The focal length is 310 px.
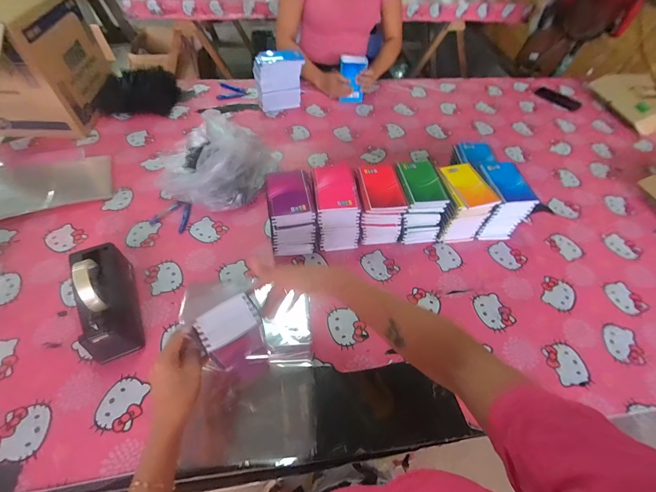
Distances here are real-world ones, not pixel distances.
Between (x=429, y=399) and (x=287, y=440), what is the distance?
0.260 metres

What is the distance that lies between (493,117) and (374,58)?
0.542 m

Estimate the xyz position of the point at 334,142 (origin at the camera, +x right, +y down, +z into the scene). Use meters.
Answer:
(0.020, -0.335, 0.989)

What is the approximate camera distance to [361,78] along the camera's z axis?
3.562ft

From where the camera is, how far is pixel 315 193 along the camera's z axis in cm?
65.8

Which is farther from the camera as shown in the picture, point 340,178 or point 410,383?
point 340,178

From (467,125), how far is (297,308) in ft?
3.159

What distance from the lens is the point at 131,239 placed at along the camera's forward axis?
729 mm

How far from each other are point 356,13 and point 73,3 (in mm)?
906

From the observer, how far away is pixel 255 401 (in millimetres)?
564

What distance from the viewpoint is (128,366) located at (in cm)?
56.1

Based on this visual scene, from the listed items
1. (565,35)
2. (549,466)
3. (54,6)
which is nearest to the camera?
(549,466)

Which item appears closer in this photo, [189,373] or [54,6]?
[189,373]

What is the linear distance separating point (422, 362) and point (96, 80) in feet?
4.155

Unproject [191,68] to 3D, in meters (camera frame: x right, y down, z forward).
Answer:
(-1.008, -1.316, 2.259)

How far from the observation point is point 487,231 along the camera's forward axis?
2.508 ft

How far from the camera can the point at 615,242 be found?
0.841 m

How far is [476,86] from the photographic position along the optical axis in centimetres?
121.4

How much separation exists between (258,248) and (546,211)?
2.707 ft

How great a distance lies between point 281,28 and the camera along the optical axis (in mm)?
1183

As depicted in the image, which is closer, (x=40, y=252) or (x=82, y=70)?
(x=40, y=252)

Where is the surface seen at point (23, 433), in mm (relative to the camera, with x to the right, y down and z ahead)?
(-492, 304, 494)

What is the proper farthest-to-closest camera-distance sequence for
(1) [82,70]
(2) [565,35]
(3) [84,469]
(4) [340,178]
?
1. (2) [565,35]
2. (1) [82,70]
3. (4) [340,178]
4. (3) [84,469]
